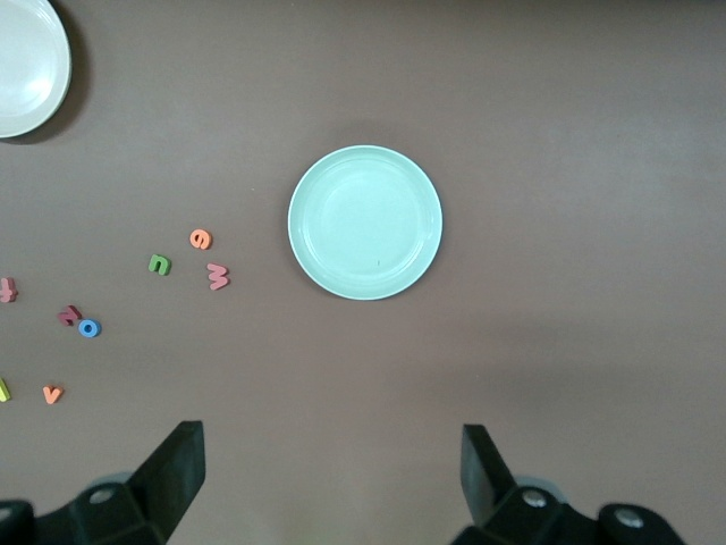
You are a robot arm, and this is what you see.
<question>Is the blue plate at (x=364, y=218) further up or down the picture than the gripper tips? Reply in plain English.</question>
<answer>In the picture, the blue plate at (x=364, y=218) appears further up.</answer>
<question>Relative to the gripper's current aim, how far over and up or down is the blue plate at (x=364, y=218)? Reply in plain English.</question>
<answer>Shift it 1.3 cm right and 8.4 cm up.</answer>
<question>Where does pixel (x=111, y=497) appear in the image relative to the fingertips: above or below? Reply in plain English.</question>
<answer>Pixel (x=111, y=497) appears below the fingertips in the image.</answer>
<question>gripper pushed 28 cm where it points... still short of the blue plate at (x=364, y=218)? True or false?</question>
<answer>true</answer>
